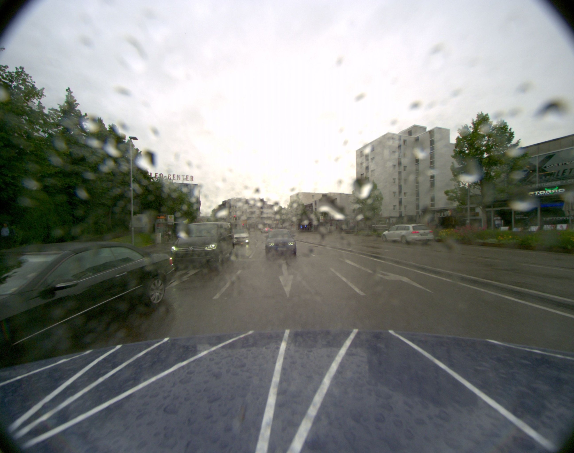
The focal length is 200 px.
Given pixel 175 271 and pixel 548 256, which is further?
pixel 548 256

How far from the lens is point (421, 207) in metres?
41.9

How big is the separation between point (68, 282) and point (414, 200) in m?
50.1

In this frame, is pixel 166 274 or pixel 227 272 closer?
pixel 166 274

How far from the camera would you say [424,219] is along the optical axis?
30.0 metres

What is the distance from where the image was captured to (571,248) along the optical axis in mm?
8639

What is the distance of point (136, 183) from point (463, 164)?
37939 mm

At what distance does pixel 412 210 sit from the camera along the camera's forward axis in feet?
140

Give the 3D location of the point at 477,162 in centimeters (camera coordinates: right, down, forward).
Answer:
(1666, -584, 1770)

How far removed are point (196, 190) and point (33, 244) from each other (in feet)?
112

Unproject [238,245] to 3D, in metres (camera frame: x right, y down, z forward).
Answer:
(-4.91, 1.62, 19.90)

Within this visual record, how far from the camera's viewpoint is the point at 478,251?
10.5 metres

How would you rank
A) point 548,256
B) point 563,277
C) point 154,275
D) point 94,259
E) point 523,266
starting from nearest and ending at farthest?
point 94,259 < point 154,275 < point 563,277 < point 523,266 < point 548,256

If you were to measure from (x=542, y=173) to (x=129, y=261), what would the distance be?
28.8 m

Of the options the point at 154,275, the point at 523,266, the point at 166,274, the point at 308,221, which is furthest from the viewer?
the point at 308,221

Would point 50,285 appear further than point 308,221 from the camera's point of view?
No

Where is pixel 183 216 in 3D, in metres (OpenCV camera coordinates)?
(-16.62, -1.93, 32.13)

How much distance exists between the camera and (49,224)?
1508 centimetres

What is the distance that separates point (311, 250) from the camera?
44.1ft

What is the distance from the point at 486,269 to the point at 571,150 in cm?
1952

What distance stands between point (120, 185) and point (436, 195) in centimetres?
5128

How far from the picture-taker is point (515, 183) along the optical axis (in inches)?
739

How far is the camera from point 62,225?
54.8 feet
